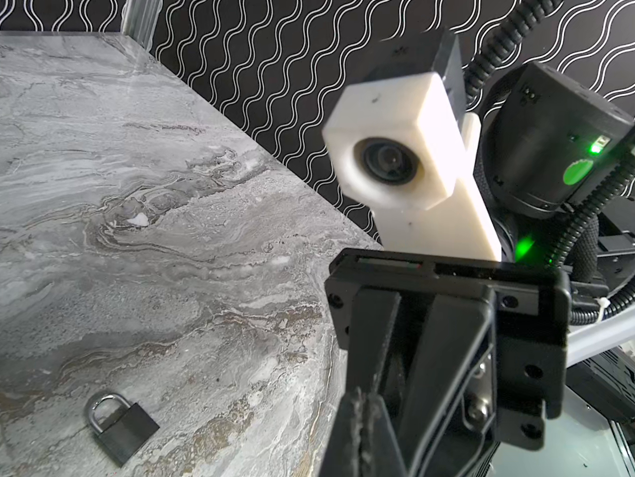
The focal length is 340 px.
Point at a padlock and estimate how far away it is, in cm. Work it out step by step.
Location: (134, 427)
Opposite edges: (92, 398), (140, 446)
Size in pixels = √((140 - 92)² + (446 - 398)²) = 68 px
True size ≈ 5.2 cm
Depth = focal length · true size / size in pixels = 340 · 5.2 / 68 = 26.0 cm
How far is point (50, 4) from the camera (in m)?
0.512
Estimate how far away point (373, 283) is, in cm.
13.9
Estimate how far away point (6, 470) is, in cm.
22.2
